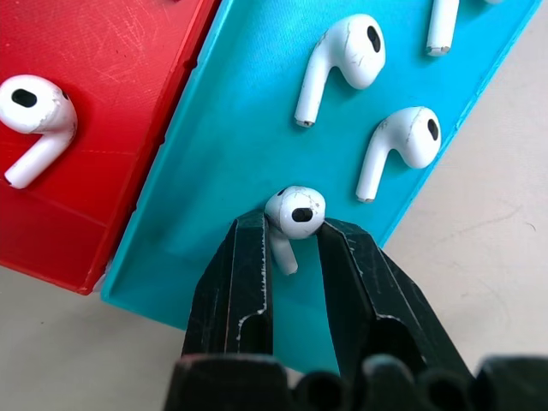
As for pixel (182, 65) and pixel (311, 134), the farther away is pixel (311, 134).
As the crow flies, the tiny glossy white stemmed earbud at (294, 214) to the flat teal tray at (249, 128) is 0.028 m.
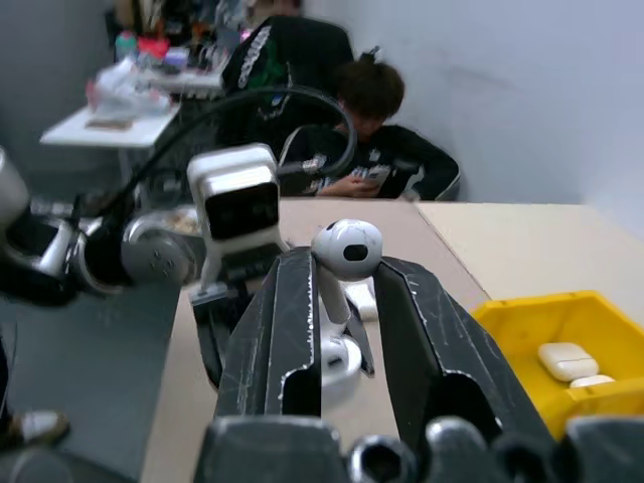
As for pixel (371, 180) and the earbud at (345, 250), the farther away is pixel (371, 180).
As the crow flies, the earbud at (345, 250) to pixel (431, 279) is 0.022 m.
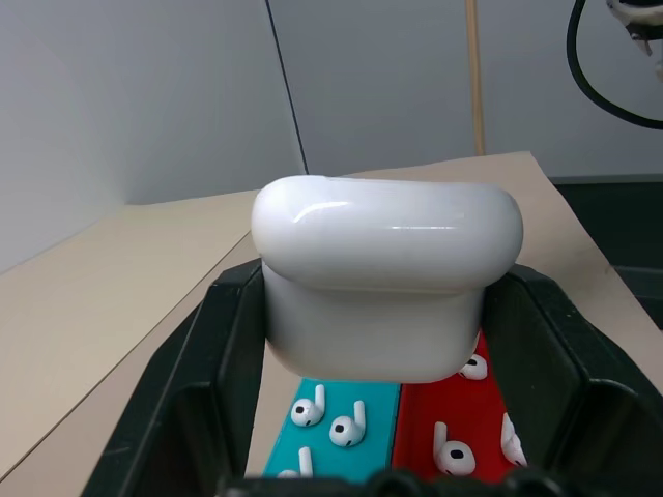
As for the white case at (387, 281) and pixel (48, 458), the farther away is pixel (48, 458).
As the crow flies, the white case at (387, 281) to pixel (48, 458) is 0.277 m.
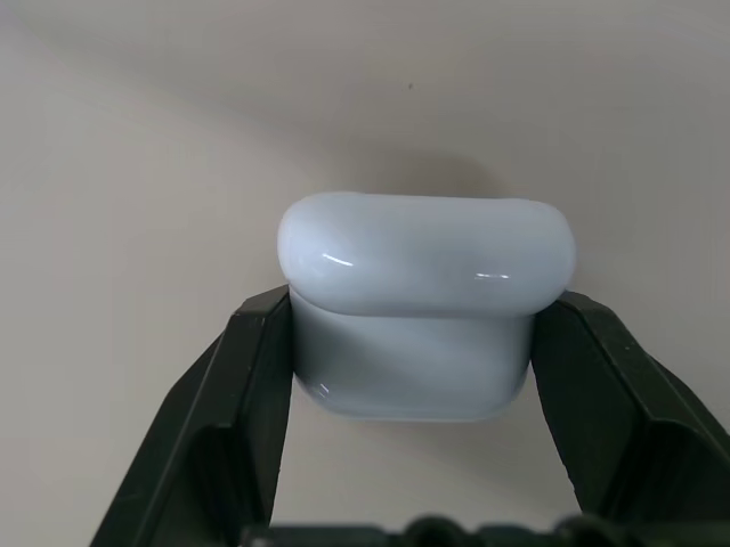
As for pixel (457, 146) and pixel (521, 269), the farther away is pixel (457, 146).
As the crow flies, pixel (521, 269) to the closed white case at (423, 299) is 0.017 m.
